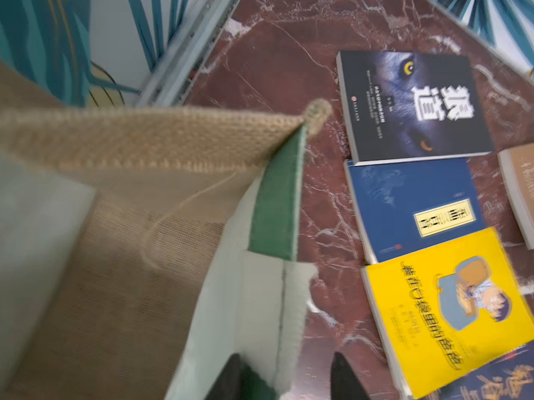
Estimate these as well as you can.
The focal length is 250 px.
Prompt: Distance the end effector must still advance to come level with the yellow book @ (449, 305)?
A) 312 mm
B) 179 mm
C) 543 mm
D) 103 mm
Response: B)

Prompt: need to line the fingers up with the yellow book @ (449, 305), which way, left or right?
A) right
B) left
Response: A)

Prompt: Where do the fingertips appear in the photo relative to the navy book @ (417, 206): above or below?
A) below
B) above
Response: A)

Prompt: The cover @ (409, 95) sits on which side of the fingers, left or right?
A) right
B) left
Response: A)

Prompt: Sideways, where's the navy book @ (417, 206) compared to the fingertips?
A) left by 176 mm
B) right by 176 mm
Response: B)

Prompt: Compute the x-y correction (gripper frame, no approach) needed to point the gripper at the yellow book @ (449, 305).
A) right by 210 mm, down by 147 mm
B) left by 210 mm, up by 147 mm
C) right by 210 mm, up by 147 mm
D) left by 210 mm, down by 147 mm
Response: A)

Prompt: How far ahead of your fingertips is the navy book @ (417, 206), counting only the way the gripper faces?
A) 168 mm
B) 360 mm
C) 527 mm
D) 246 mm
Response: D)

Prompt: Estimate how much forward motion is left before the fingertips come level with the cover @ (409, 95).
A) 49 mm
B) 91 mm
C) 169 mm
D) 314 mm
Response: D)

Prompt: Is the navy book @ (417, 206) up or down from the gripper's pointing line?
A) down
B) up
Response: A)

